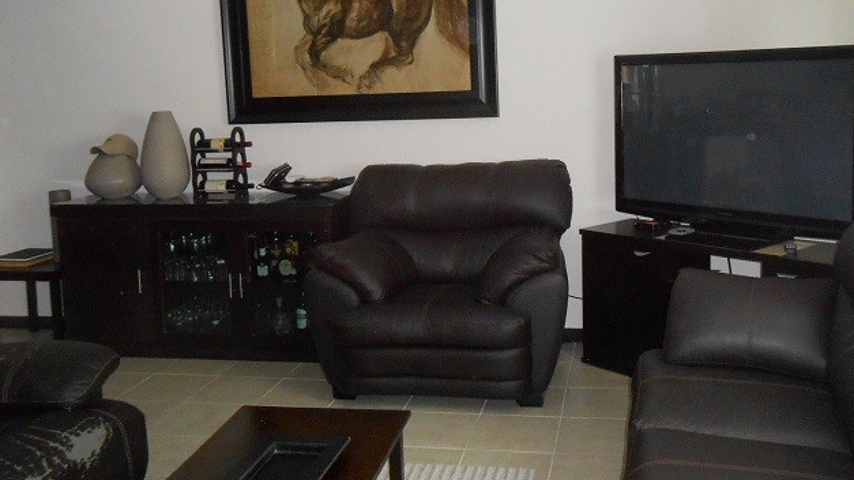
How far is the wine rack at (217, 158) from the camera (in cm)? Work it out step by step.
Endpoints: (236, 126), (236, 197)
Actual span ≈ 36.8 cm
Span in pixels = 197 − 126 = 71 px
Focal length ≈ 820 px
Distance from the camera = focal length × actual span / span in pixels = 820 × 36.8 / 71 = 425.0 cm
